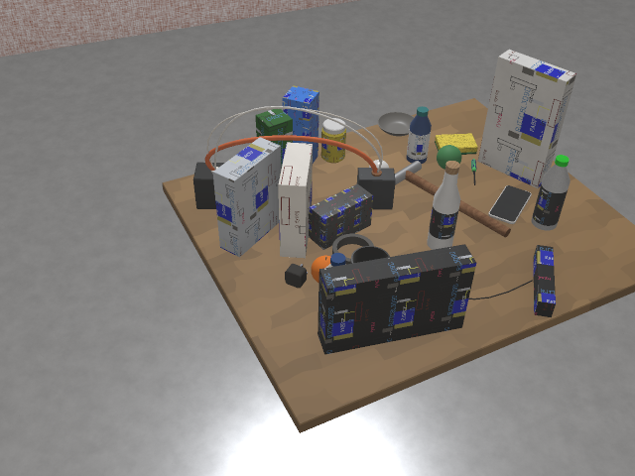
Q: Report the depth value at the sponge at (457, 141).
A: about 2.03 metres
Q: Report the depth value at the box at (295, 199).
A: about 1.59 metres
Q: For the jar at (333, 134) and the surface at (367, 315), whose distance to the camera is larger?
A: the jar at (333, 134)
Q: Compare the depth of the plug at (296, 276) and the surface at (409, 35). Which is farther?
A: the surface at (409, 35)
